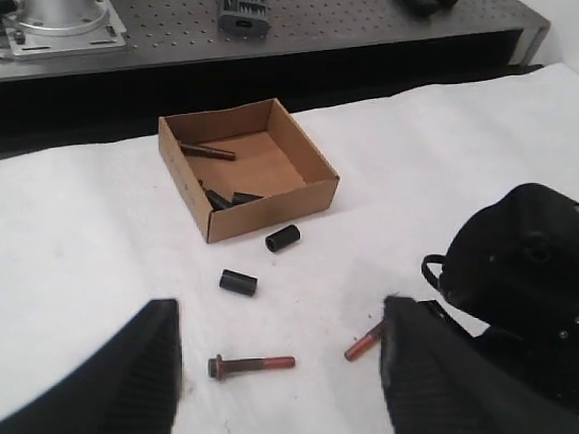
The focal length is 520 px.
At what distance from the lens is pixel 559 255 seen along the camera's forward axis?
25.6 centimetres

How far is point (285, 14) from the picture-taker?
76.5 cm

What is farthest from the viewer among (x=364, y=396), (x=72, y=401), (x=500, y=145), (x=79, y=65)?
(x=500, y=145)

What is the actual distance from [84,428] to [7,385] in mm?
397

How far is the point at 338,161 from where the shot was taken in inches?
25.52

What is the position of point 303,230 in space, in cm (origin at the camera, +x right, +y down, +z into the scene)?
(1.5, 1.4, 56.3)

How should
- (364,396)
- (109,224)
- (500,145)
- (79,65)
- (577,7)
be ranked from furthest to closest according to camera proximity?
(577,7) → (500,145) → (79,65) → (109,224) → (364,396)

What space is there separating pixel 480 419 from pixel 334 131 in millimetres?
632

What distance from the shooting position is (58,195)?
533 mm

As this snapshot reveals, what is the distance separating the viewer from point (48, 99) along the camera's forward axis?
1.935ft

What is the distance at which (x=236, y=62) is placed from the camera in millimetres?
670

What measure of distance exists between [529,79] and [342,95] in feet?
1.107

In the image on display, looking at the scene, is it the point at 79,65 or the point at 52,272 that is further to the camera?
the point at 79,65

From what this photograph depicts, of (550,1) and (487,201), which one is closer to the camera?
(487,201)

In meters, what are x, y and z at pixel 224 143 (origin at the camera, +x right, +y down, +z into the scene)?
(-0.079, -0.090, 0.630)

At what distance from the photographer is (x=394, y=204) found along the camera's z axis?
0.614m

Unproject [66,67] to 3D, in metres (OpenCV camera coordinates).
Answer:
(-0.252, -0.169, 0.585)

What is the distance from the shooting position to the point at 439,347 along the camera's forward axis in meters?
0.093

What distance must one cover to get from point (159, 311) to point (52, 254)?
427mm

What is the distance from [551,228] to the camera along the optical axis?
0.846 ft

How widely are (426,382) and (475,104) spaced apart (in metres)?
0.769

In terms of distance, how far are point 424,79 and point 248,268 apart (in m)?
0.497

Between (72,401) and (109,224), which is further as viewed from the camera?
(109,224)
